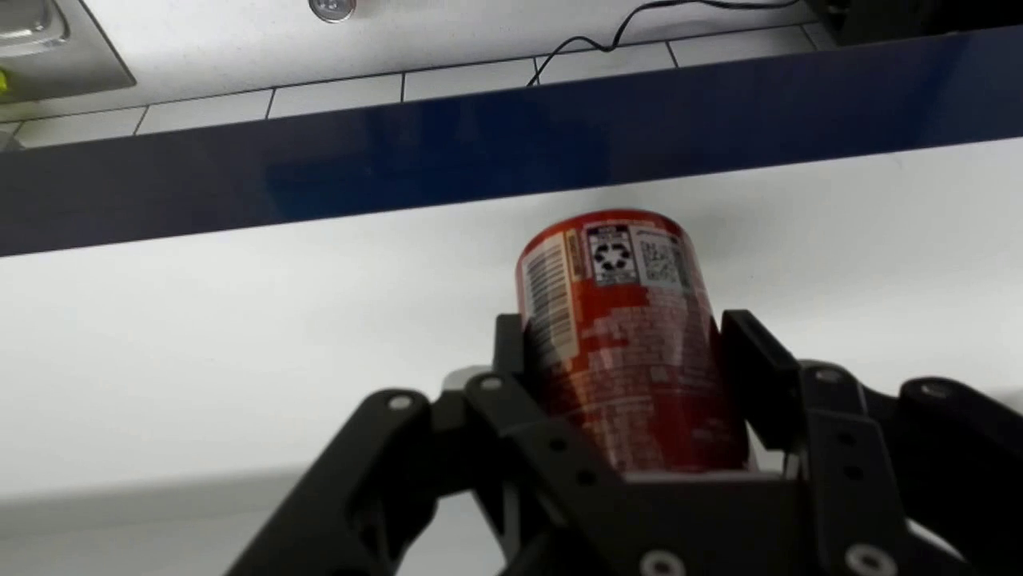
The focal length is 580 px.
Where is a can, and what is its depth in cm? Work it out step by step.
Location: (615, 311)
Edge pixels: (540, 373), (714, 327)
Span in the image = √((714 - 540)² + (373 - 327)²) = 180 px
Physical span ≈ 4.7 cm
Depth = focal length · physical span / span in the image = 580 · 4.7 / 180 = 15.1 cm
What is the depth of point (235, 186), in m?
0.25
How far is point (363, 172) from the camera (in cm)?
25.1
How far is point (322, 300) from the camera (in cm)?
27.4
